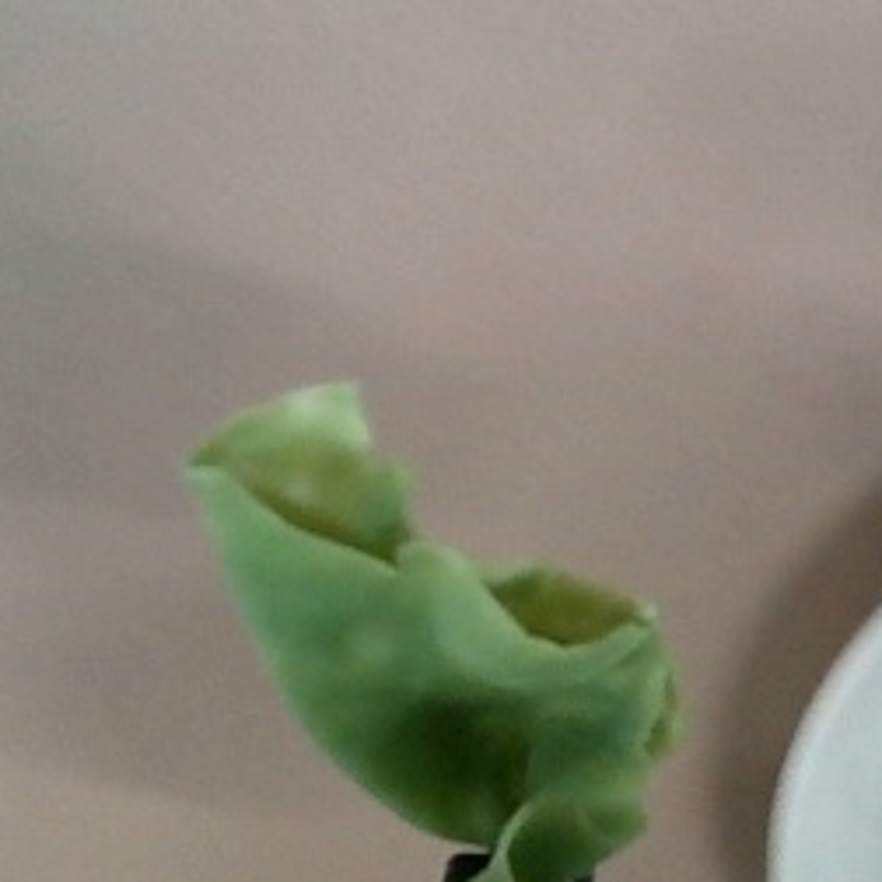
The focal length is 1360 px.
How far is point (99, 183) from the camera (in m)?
0.266
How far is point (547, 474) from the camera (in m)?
0.284
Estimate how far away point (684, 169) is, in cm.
25.8
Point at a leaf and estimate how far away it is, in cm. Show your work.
Position in the image: (435, 673)
Endpoints: (281, 395), (607, 855)
Apparent size = √((607 - 281)² + (855 - 395)²) = 564 px
Physical size ≈ 5.8 cm
Depth = focal length × physical size / apparent size = 1360 × 5.8 / 564 = 14.0 cm
